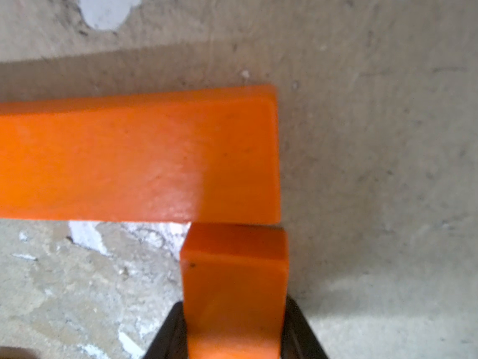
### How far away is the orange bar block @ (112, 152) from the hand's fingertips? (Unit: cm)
I'd put it at 6.6 centimetres.

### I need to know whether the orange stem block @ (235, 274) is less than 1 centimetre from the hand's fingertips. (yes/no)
no

